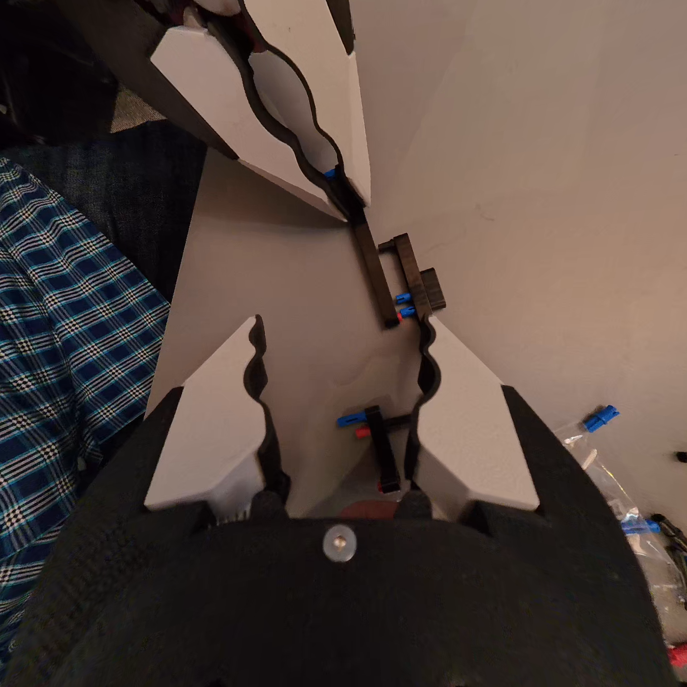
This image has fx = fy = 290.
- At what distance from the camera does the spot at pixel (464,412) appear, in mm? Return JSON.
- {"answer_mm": 80}
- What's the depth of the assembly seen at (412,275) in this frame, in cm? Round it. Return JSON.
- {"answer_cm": 16}
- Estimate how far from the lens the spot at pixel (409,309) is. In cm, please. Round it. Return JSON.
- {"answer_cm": 16}
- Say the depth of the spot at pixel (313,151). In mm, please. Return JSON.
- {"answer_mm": 188}
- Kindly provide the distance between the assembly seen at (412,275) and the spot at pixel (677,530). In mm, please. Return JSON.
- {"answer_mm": 163}
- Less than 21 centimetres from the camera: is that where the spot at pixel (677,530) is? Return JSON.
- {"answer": true}
